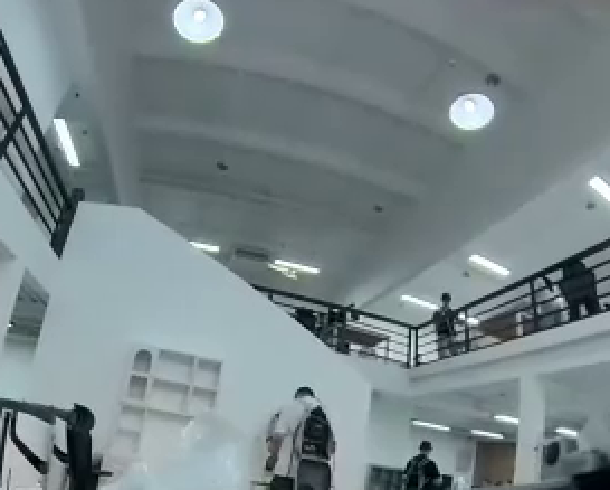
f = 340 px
farther object (pixel 168,394 | pixel 407,392)	pixel 407,392
sensor-to-pixel 197,164 distance	614cm
closest to lens, pixel 394,446 or pixel 418,142	pixel 418,142
depth to pixel 220,108	529cm
camera depth of pixel 313,130	564cm
pixel 197,164 to pixel 220,108 dist	123cm
distance between pixel 168,394 and pixel 418,142	509cm
